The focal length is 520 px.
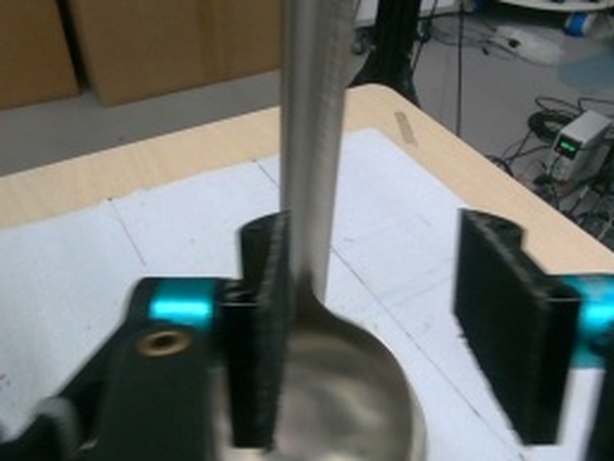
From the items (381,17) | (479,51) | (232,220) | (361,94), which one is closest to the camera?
(232,220)

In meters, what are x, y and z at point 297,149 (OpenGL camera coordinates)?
(-0.003, 0.026, -0.167)

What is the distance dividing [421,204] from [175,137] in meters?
0.25

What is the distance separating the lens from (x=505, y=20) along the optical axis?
2.60 meters

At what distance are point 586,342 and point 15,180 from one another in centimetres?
48.5

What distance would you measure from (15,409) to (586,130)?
1631 mm

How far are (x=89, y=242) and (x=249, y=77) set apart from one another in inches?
66.96

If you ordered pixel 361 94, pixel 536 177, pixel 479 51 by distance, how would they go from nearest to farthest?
pixel 361 94 → pixel 536 177 → pixel 479 51

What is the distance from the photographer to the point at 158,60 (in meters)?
1.75

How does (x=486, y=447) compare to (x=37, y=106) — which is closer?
(x=486, y=447)

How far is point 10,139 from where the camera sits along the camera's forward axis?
1.61 metres

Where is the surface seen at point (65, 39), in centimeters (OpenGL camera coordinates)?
(-79.8, 63.3, -174.0)

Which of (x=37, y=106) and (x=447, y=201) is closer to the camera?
(x=447, y=201)

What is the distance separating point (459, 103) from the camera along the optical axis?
75.78 inches

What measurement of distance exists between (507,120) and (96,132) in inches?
55.70

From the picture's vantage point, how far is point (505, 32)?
97.25 inches

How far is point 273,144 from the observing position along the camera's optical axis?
0.51m

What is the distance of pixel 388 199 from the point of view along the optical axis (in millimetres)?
439

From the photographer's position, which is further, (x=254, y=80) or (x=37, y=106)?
(x=254, y=80)

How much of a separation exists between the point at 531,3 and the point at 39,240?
8.509 feet

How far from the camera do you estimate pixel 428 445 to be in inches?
11.03

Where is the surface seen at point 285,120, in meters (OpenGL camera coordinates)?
(-0.007, 0.035, -0.165)

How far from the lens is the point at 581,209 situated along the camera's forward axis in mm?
1511
